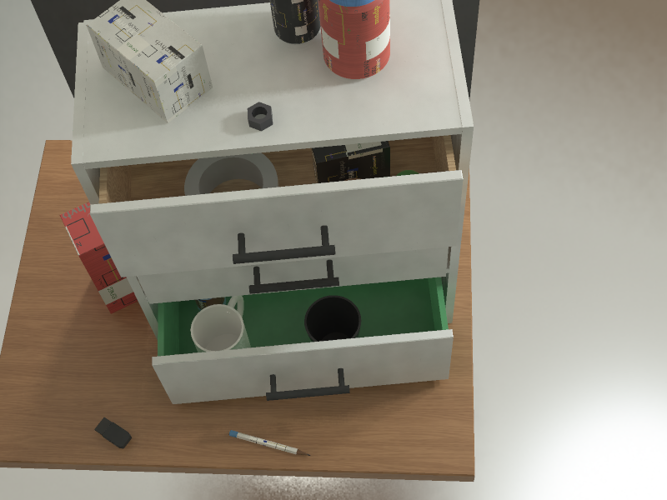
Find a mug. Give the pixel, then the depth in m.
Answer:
(220, 327), 1.533 m

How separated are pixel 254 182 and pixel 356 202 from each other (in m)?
0.202

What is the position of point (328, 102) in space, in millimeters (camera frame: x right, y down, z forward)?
(-5, -160, 1151)

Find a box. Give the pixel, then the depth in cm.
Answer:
(151, 57), 110.1 cm

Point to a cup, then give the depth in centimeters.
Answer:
(333, 319), 151.7 centimeters

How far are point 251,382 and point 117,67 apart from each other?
51.1 cm

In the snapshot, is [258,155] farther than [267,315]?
No

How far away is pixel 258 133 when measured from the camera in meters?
1.137

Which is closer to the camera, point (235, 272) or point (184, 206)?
point (184, 206)

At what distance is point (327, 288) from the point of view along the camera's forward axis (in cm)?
158.5

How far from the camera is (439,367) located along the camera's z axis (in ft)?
4.807

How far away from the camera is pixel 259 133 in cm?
113.7

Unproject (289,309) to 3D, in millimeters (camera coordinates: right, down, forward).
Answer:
(-65, 89, 1572)

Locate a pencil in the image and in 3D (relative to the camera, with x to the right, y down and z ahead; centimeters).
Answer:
(267,442), at (-9.3, 27.0, 148.2)

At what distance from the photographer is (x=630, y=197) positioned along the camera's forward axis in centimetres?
267.1

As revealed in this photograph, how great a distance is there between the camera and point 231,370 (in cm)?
141.9

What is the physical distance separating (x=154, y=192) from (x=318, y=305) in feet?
0.997

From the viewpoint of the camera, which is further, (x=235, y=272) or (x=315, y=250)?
(x=235, y=272)

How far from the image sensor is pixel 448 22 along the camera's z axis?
47.09 inches

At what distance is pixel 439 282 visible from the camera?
57.05 inches

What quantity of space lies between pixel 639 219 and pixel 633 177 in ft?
0.404
